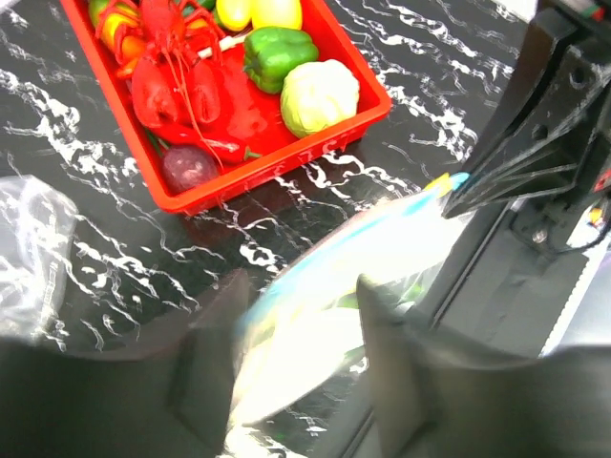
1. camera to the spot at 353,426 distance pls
It's about 0.407 meters away.
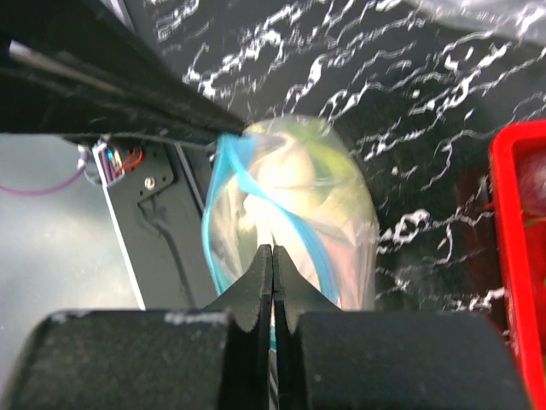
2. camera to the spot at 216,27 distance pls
It's about 0.468 meters away.
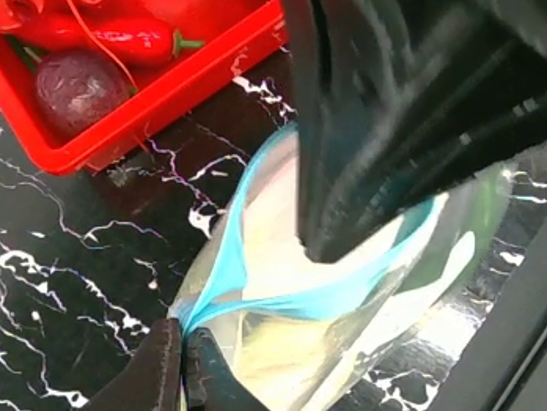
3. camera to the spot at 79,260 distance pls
It's about 0.429 meters away.
